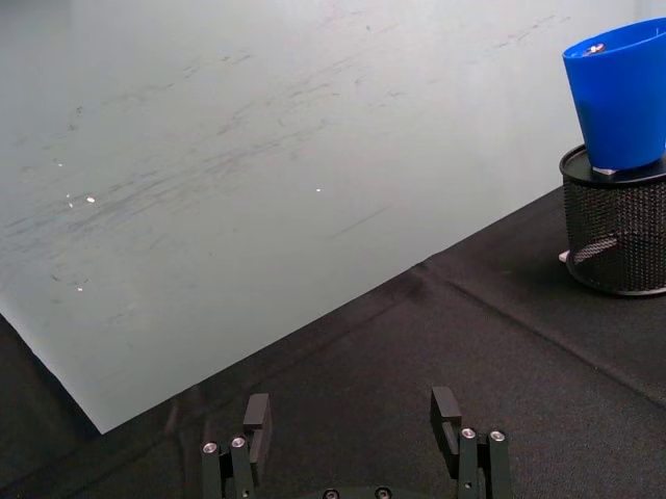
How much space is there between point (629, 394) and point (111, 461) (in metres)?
0.405

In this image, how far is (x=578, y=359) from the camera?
277mm

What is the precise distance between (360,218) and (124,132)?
402 millimetres

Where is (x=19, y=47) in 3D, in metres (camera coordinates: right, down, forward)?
(-0.401, -0.249, 0.517)

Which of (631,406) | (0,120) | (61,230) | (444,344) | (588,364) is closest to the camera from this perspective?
(631,406)

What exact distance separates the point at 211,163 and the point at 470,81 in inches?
19.08

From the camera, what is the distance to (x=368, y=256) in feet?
2.549

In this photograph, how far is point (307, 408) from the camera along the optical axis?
0.332m

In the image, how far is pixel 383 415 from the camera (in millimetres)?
298

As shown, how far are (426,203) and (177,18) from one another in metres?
0.509

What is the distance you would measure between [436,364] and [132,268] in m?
0.511

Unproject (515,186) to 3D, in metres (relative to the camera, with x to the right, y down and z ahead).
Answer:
(0.375, -0.117, 0.848)

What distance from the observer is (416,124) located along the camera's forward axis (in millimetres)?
733

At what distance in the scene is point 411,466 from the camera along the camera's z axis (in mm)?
255

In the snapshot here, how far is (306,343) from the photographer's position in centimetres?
40.8

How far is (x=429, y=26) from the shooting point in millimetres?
690

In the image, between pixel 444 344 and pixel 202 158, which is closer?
pixel 444 344

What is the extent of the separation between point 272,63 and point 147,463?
542 mm

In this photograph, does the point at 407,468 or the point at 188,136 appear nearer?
the point at 407,468

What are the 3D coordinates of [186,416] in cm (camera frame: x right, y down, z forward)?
(-13.7, 16.1, 37.8)

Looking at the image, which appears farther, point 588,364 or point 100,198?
point 100,198

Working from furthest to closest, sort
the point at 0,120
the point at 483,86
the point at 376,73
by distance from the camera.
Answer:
the point at 483,86 → the point at 376,73 → the point at 0,120

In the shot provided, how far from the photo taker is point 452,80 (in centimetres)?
73.1
